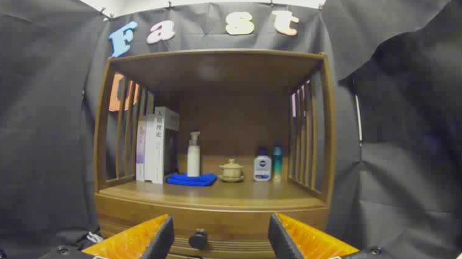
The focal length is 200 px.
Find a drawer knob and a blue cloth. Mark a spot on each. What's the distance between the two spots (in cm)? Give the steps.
Drawer knob: pixel (198, 240), depth ≈ 32.4 cm
Blue cloth: pixel (179, 179), depth ≈ 59.0 cm
Offset in the image plane ≈ 11.8 cm
Depth offset = 59.0 − 32.4 = 26.6 cm
Distance = √(offset in the image plane² + depth offset²) = √(11.8² + 26.6²) = 29.1 cm
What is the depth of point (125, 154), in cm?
54.8
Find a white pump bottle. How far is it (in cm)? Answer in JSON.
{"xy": [192, 155], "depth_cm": 68.5}
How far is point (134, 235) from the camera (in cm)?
10.0
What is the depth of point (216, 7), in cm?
113.4
